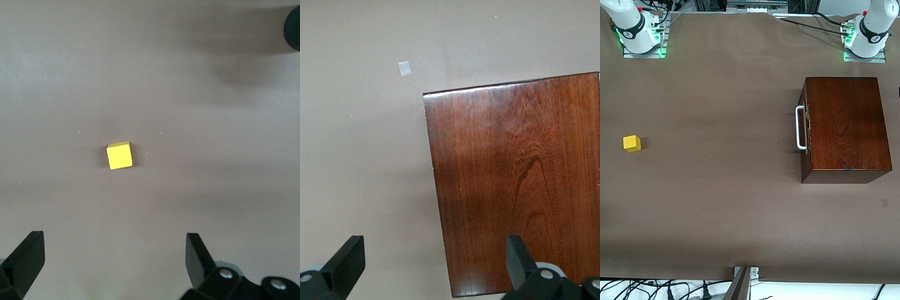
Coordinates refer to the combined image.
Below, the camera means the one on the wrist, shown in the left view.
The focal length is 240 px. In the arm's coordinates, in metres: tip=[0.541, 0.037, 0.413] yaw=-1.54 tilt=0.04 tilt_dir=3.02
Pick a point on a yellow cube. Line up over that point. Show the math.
Yellow cube: at (119, 154)
Where the gripper would land: (127, 151)
Error right in the picture ≈ -0.018 m
Error up in the picture ≈ -0.006 m
Picture right, in the arm's axes = (cos(yaw), sin(yaw)) = (cos(-1.54), sin(-1.54)) = (0.031, -1.000)
Picture up, in the arm's axes = (-sin(yaw), cos(yaw)) = (1.000, 0.031)
Move = error right * picture right + error up * picture up = -0.018 * (0.031, -1.000) + (-0.006) * (1.000, 0.031) = (-0.007, 0.018) m
Target = tip + move = (0.541, 0.037) + (-0.007, 0.018) = (0.534, 0.055) m
Distance to move = sqrt((-0.007)^2 + 0.018^2) = 0.019 m
Lined up before moving (within 0.02 m)? 0.019 < 0.02, so yes
